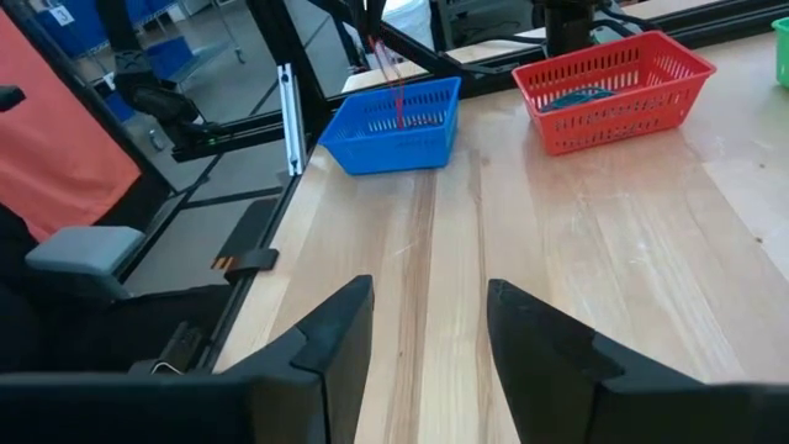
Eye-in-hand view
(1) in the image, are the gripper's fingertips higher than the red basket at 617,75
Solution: Nope
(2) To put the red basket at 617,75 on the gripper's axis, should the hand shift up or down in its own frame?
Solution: Up
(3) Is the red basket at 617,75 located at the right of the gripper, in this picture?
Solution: Yep
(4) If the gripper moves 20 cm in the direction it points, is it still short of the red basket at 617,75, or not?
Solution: Yep
